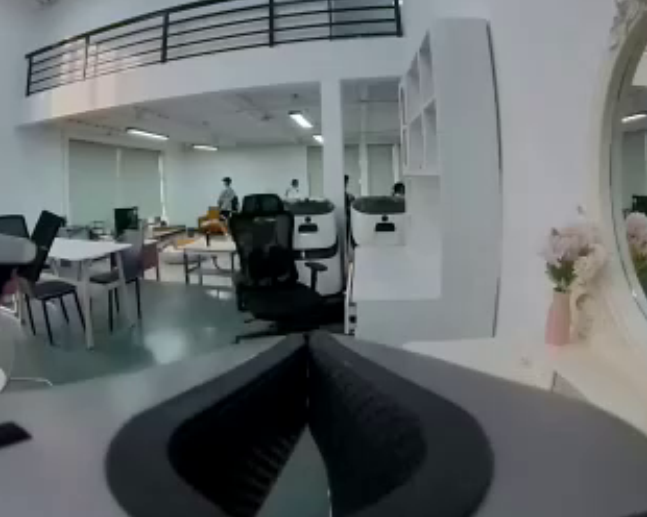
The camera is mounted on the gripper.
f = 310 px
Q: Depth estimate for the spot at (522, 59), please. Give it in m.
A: Somewhere near 0.804 m.
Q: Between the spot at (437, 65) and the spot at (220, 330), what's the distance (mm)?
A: I'd say 2569 mm.
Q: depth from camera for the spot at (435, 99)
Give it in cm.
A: 110.5 cm from the camera.
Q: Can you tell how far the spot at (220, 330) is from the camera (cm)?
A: Depth: 274.1 cm.
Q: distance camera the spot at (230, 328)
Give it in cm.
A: 277.5 cm from the camera.
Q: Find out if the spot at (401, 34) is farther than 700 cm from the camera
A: no
